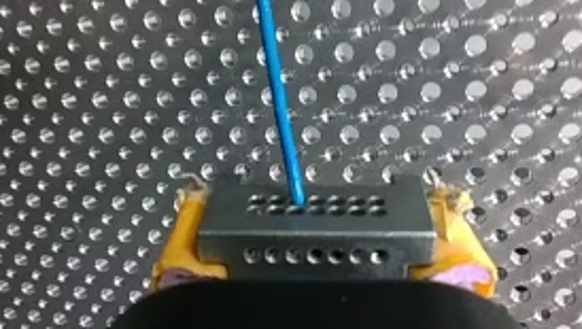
camera to the grey connector at [313, 228] distance pls
115 mm
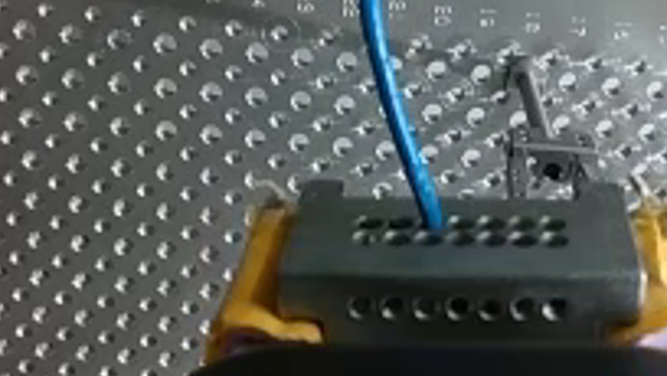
camera to the point at [361, 116] distance pls
447 mm
